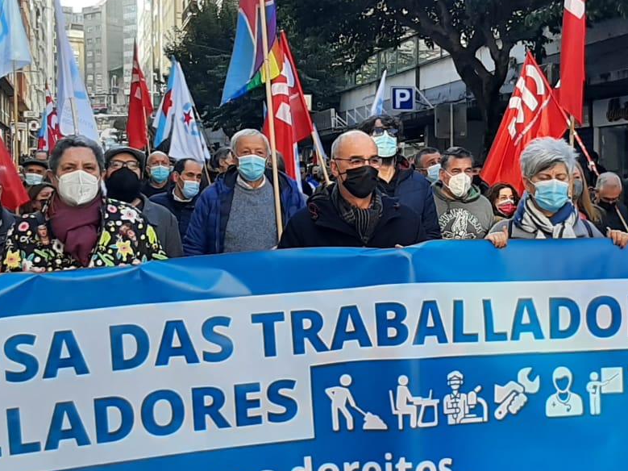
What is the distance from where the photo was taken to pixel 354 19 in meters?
26.0

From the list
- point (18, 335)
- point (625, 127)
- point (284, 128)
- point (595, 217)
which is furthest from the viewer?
point (625, 127)

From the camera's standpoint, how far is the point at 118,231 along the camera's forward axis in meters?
4.27

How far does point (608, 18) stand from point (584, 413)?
19.5 metres

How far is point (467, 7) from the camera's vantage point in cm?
2281

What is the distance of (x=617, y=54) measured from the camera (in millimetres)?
23750

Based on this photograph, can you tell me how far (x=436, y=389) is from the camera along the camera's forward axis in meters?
4.10

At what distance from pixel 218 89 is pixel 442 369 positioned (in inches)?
1618

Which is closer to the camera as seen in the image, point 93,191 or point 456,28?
point 93,191

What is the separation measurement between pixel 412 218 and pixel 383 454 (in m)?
1.00

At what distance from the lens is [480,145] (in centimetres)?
3377

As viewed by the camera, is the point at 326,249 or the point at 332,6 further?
the point at 332,6

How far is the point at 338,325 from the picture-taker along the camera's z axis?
4.04 m

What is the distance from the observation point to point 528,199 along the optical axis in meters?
4.57

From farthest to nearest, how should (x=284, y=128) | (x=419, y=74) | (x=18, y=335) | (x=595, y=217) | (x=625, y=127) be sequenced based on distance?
1. (x=419, y=74)
2. (x=625, y=127)
3. (x=284, y=128)
4. (x=595, y=217)
5. (x=18, y=335)

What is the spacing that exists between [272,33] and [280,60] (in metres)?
2.01

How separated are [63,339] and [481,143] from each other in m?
30.4

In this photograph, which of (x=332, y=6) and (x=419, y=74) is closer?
(x=332, y=6)

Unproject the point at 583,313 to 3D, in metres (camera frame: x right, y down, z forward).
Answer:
(0.99, 0.29, 4.20)

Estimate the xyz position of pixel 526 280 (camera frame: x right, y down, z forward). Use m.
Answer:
(0.77, 0.16, 4.18)

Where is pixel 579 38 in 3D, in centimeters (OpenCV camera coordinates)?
(194, -144, 837)

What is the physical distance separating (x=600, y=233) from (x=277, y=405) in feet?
5.74

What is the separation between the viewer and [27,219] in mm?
4336
